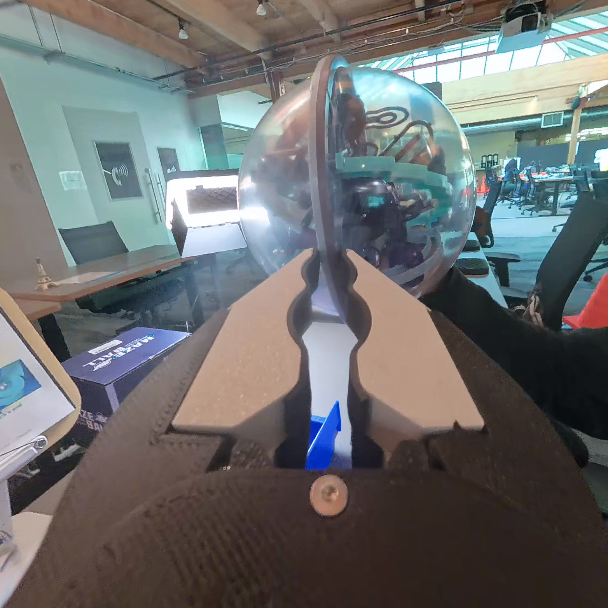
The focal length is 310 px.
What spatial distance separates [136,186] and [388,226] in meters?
5.89

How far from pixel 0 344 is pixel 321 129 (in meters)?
0.50

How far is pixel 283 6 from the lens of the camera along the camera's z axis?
3.97 metres

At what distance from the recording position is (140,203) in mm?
5136

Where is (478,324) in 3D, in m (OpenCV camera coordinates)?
(0.226, 0.023, 0.386)

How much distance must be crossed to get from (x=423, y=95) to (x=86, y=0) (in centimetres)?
569.8

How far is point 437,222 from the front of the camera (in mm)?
156

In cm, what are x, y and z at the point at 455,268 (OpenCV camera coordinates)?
(19.5, -4.8, 38.2)

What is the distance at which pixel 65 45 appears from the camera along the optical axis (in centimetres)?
409.4

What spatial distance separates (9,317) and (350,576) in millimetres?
554

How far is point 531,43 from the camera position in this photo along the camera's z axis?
11.322 feet

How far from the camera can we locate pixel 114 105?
4716 mm

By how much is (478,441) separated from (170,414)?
63mm

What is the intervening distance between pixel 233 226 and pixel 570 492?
0.92m

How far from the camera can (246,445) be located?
64 millimetres

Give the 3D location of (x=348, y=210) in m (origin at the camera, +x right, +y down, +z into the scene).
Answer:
(0.022, -0.045, 0.144)

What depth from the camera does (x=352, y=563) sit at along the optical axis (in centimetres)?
4.6

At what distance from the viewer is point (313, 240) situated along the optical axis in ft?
0.48
